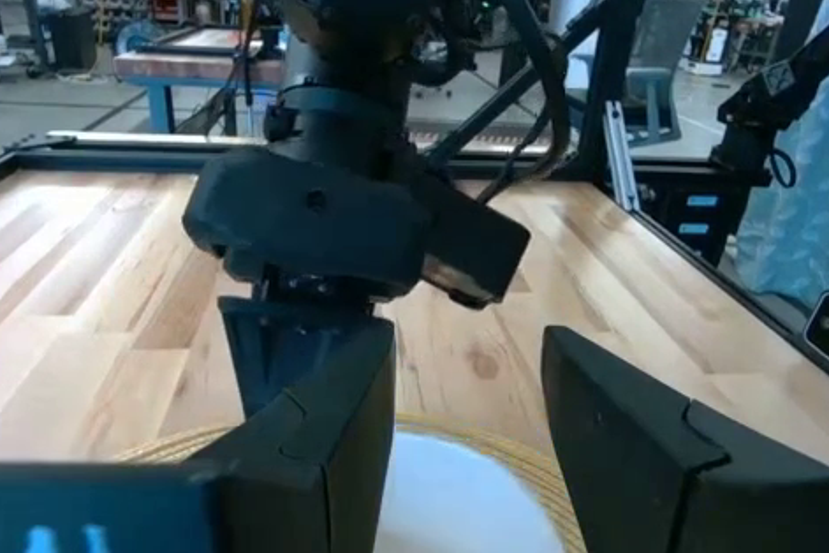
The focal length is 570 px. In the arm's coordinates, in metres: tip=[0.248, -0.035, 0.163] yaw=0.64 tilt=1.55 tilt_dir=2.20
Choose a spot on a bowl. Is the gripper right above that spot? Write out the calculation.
Bowl: pixel (451, 501)
Spot straight below the gripper: below the picture
Gap right in the picture ~ 0.006 m
Gap up in the picture ~ 0.073 m
Picture right, in the arm's axes = (cos(yaw), sin(yaw)) = (cos(0.64), sin(0.64)) = (0.802, 0.597)
Picture up, in the arm's axes = (-sin(yaw), cos(yaw)) = (-0.597, 0.802)
Move = gap right * picture right + gap up * picture up = 0.006 * (0.802, 0.597) + 0.073 * (-0.597, 0.802) = (-0.039, 0.062) m
Target = tip + move = (0.248, -0.035) + (-0.039, 0.062) = (0.209, 0.027) m
Length of the move = sqrt((-0.039)**2 + 0.062**2) = 0.073 m
Lined up (within 0.02 m)? 0.073 >= 0.02, so no
